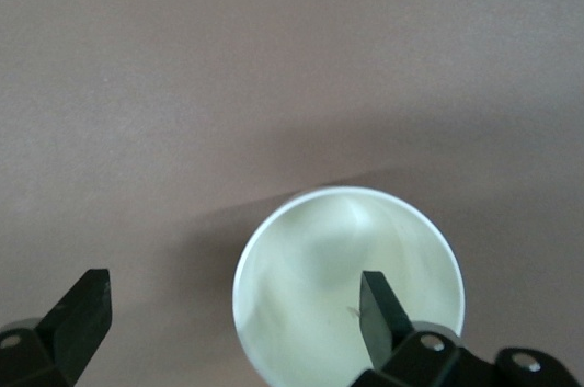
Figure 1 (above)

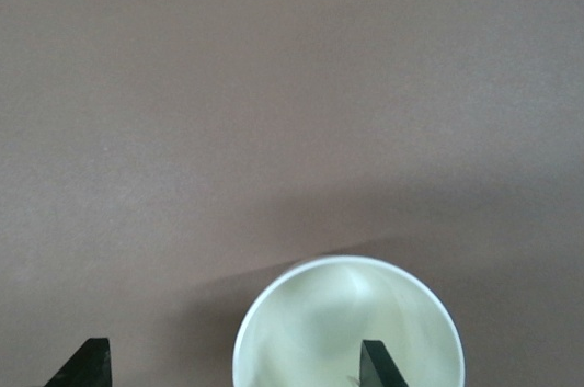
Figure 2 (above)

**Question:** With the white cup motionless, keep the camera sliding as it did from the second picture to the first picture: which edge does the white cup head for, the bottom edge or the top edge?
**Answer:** the top edge

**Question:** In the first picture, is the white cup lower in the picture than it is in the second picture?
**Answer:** no

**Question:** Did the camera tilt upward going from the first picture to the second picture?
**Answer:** yes

